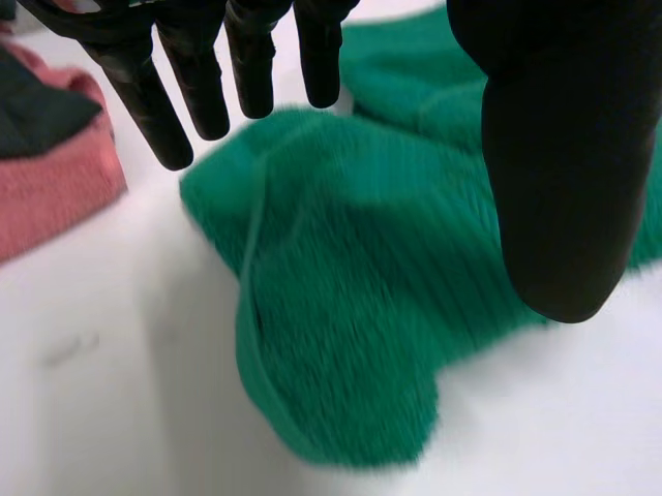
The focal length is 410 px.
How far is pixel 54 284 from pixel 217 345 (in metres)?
0.101

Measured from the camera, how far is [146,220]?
0.249 meters

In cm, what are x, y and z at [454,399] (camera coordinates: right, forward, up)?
(5.6, 18.4, -6.7)

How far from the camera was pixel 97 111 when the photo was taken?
0.977ft

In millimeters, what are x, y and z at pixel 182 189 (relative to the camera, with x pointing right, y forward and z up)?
(-93, 252, 39)

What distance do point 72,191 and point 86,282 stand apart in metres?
0.066

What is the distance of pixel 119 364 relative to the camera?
0.624 ft

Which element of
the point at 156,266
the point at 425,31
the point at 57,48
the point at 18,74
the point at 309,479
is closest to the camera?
the point at 309,479

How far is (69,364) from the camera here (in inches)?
7.48

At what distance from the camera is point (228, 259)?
0.731 feet

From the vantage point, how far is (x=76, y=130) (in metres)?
0.283

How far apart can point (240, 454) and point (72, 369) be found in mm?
91

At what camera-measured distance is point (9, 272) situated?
22.3 centimetres

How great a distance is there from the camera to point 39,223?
24.1 cm

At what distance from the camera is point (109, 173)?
25.3 centimetres

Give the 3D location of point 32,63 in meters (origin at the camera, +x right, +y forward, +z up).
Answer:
(-0.278, 0.373, 0.175)

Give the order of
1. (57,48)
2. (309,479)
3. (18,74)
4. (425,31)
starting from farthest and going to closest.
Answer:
1. (57,48)
2. (425,31)
3. (18,74)
4. (309,479)

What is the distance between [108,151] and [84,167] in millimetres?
18

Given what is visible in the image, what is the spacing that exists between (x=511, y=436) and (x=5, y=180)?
0.309 m

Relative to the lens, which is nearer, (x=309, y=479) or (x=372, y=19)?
(x=309, y=479)

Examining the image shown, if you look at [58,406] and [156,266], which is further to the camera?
[156,266]

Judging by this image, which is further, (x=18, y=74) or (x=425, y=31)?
(x=425, y=31)

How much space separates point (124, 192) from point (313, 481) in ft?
0.688
